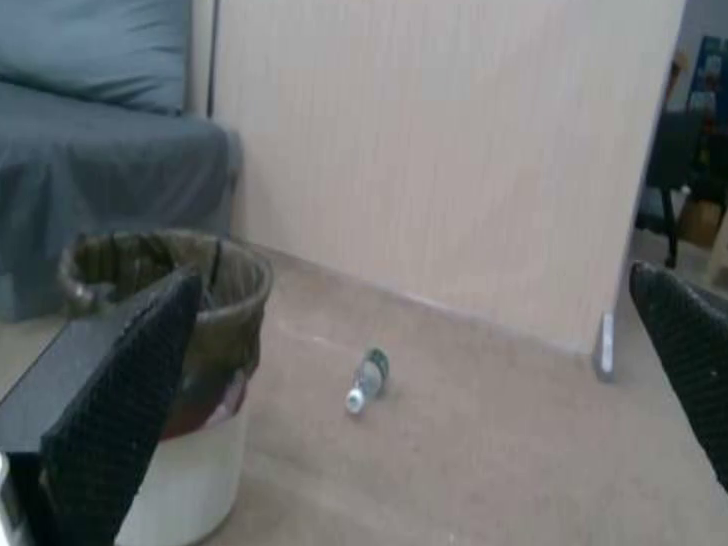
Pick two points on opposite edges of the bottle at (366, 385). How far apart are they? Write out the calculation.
True size ≈ 13.8 cm
Edge pixels: (356, 414), (380, 350)
Size in pixels = √((380 − 356)² + (414 − 350)²) = 68 px
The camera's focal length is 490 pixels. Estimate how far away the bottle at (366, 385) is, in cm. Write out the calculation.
Distance from the camera = focal length × true size / size in pixels = 490 × 13.8 / 68 = 99.4 cm
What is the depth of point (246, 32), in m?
1.609
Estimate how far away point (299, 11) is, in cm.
154.0
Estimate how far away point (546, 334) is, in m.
1.512
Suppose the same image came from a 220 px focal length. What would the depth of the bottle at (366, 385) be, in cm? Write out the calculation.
Distance from the camera = focal length × true size / size in pixels = 220 × 13.8 / 68 = 44.6 cm
